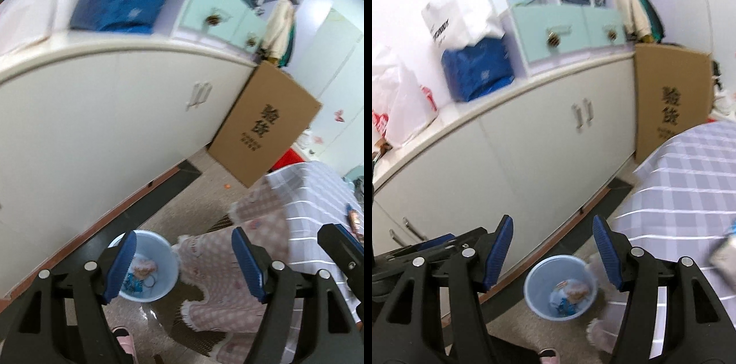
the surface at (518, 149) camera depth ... 21.8 in
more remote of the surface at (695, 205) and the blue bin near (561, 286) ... The blue bin near (561, 286)
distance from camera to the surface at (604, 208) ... 40.4 in
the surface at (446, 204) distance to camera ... 17.9 in
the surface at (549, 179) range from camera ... 27.9 in
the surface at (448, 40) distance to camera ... 15.0 in
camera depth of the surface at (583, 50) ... 25.5 in
